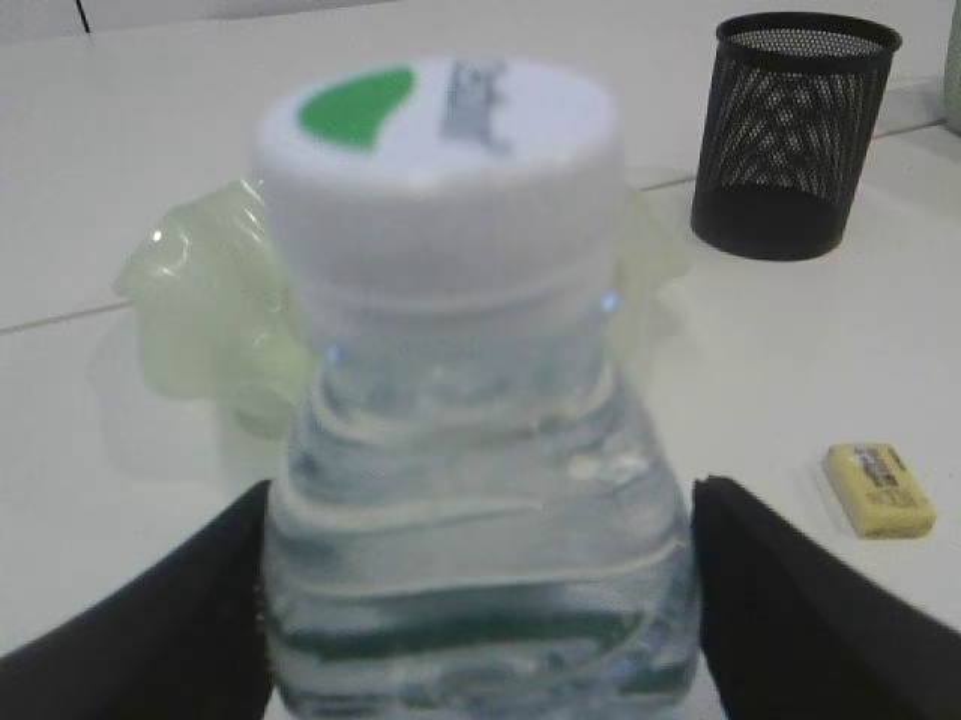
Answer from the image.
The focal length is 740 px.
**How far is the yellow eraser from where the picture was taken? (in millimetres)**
Approximately 240 mm.

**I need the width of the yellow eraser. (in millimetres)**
It's about 26 mm across.

